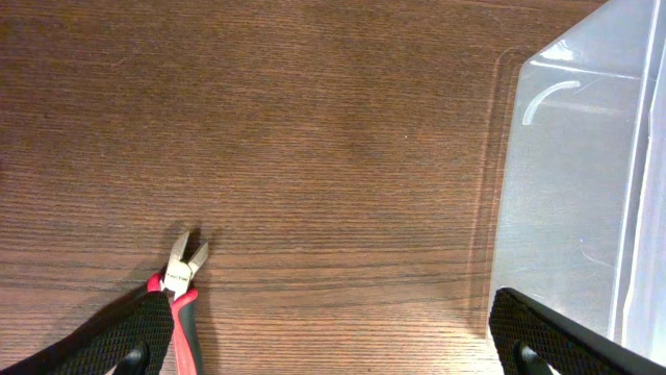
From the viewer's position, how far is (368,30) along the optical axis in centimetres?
18.5

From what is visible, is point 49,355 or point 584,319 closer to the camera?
point 49,355

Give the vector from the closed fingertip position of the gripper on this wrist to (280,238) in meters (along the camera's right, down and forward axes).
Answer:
(-0.028, -0.007, 0.084)

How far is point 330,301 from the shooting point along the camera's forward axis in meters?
0.181

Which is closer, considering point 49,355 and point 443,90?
point 49,355

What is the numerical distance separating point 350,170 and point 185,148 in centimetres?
8.8

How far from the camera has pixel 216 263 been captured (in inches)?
6.98

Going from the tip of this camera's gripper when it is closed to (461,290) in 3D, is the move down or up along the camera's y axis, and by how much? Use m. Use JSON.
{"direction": "down", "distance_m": 0.022}

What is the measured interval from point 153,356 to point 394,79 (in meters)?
0.164

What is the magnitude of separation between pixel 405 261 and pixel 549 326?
11.4 centimetres

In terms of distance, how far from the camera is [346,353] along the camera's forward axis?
0.593ft

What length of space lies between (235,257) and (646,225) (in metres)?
0.234

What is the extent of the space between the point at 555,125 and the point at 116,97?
0.241 metres

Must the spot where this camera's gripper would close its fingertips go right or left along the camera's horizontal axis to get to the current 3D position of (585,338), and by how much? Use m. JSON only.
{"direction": "right", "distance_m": 0.049}

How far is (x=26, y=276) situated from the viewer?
171 mm

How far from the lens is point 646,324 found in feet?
0.632

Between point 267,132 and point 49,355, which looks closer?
point 49,355

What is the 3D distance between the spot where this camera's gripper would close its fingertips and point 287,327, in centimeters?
9.6

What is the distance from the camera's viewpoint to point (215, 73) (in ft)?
0.588

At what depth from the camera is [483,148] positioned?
18.8cm

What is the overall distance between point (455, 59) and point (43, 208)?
23.3 cm

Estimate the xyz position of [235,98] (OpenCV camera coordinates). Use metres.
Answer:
(-0.053, -0.048, 0.180)

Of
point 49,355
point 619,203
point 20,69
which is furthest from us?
point 619,203

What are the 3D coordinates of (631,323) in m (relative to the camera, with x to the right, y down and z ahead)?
(0.170, 0.077, 0.192)

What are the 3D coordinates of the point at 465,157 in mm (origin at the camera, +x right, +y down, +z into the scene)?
(72, -17, 187)

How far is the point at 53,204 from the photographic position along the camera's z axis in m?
0.172

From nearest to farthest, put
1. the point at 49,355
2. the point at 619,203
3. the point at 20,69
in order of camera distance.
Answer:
the point at 49,355
the point at 20,69
the point at 619,203
